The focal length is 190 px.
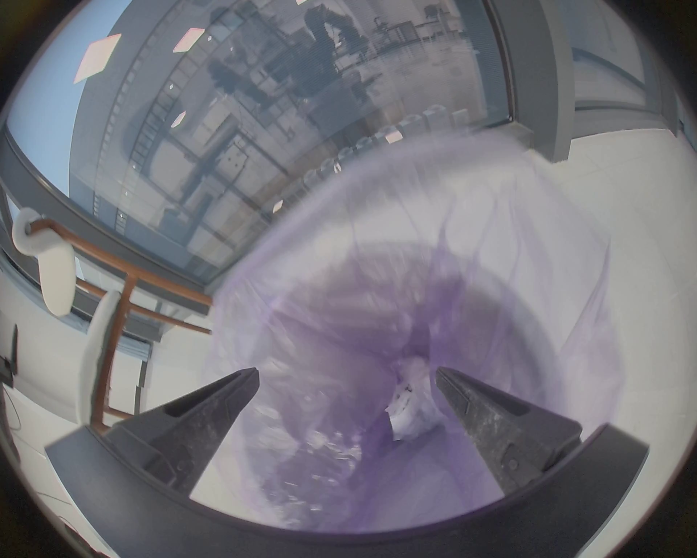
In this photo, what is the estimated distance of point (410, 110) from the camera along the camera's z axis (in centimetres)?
37.1

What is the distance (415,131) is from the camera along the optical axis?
422 millimetres

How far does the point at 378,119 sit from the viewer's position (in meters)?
0.40

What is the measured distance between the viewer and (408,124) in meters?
0.41

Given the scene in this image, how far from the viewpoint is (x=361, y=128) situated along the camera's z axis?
0.42 metres
